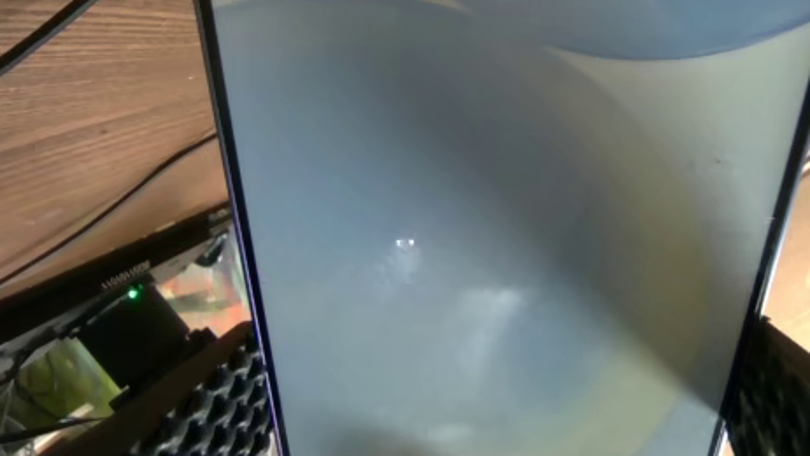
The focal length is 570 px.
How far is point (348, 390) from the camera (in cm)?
8.8
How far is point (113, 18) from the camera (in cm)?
21.8
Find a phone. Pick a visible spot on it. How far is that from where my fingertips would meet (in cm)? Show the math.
Where the fingertips would meet: at (479, 353), depth ≈ 9.5 cm
Phone: at (521, 21), depth ≈ 6.5 cm
Forward = object depth − fingertip depth = 6.5 − 9.5 = -3.0 cm
Right of the fingertips ≈ 0.5 cm
Down from the fingertips ≈ -4.8 cm
Straight-line distance = √(forward² + right² + down²) = √((-3.0)² + 0.5² + (-4.8)²) = 5.7 cm
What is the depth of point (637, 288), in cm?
7.9
